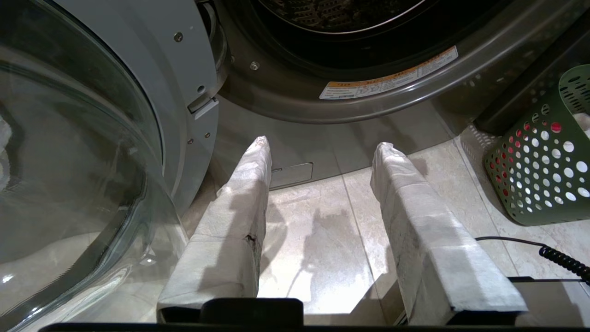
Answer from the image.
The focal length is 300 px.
Does point (336, 197) or point (384, 315) sit farther from the camera? Tell me briefly.
Answer: I think point (336, 197).
Quick one: point (510, 24) or point (97, 23), which is farther out from the camera? Tell me briefly.
Answer: The farther one is point (510, 24).
From this vantage point, how far off is point (444, 191) in centimetres? Tell me briefly.
Answer: 78.4 cm.
